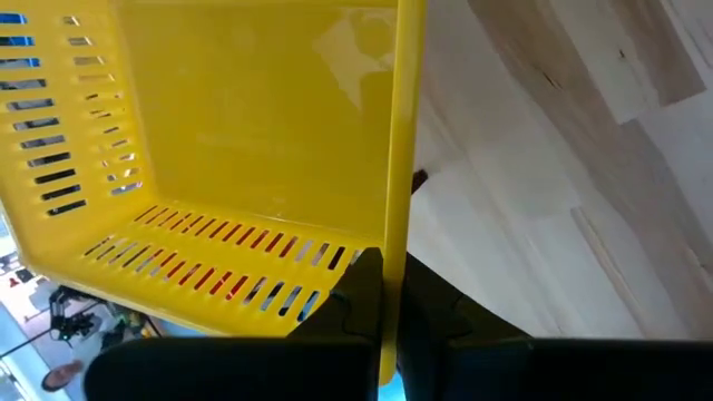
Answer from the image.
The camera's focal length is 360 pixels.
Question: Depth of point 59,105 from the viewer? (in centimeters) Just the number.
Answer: 19.1

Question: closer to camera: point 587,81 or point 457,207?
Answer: point 587,81

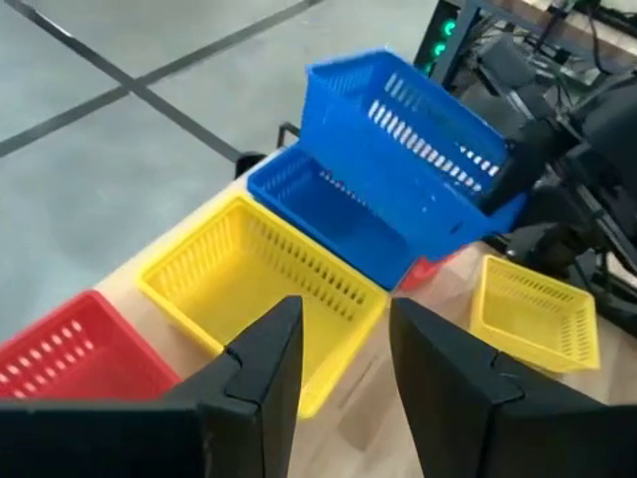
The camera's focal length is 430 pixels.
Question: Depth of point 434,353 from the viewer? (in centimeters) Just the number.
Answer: 7.7

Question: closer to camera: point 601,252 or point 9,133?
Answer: point 601,252

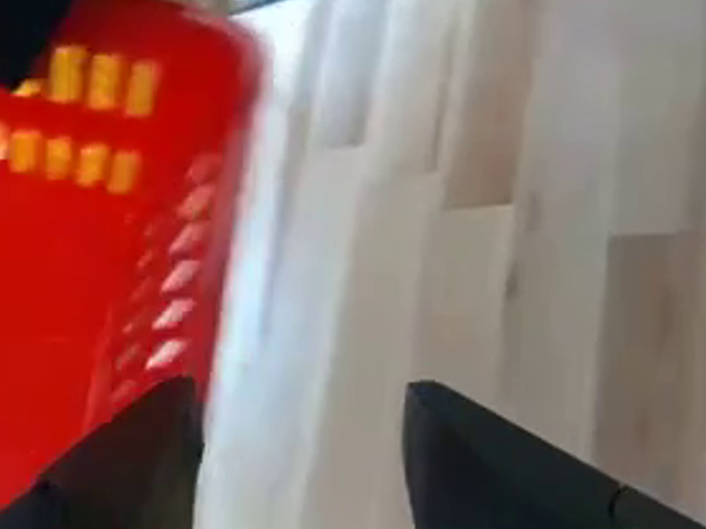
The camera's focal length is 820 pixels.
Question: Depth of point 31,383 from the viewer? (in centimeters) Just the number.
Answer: 20.5

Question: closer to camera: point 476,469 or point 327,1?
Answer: point 476,469

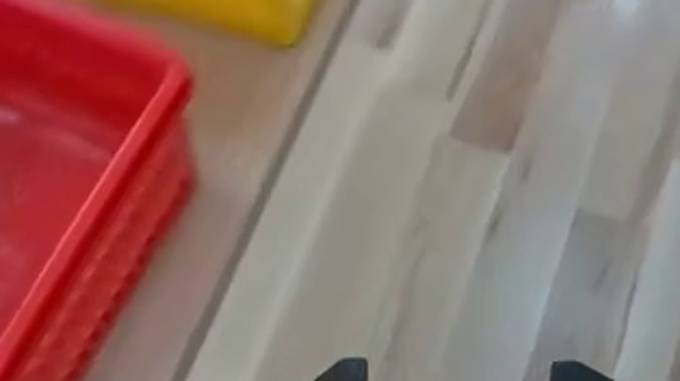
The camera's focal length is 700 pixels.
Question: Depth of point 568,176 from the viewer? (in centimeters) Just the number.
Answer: 40.1

